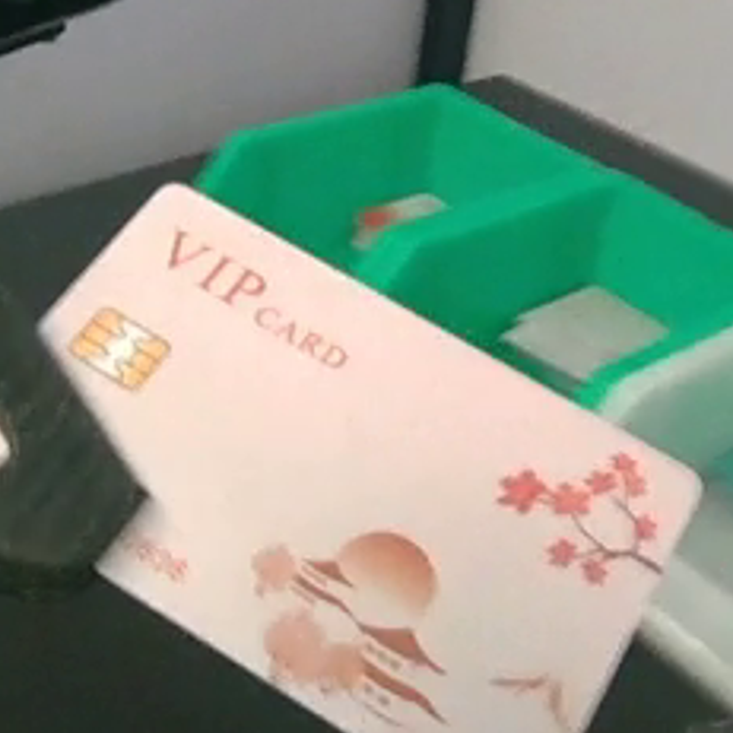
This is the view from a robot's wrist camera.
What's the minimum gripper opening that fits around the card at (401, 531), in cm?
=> 5.1 centimetres
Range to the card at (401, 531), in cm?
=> 15.2 centimetres
